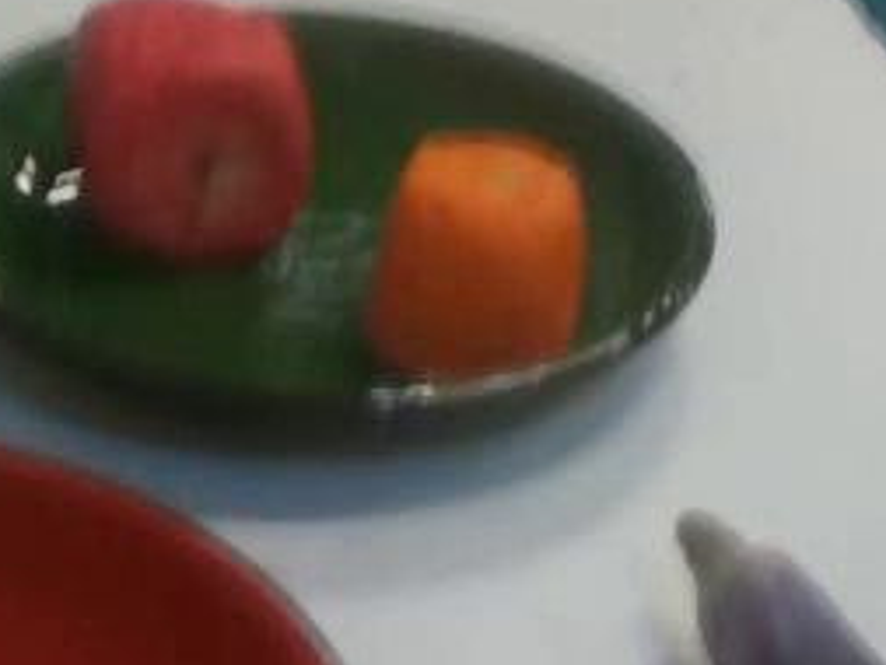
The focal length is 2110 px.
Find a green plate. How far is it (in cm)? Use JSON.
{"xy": [257, 341], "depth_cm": 57.8}
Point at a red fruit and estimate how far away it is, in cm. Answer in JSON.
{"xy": [187, 99], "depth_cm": 57.3}
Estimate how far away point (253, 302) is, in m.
0.595
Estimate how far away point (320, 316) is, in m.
0.591
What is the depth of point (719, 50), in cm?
77.6
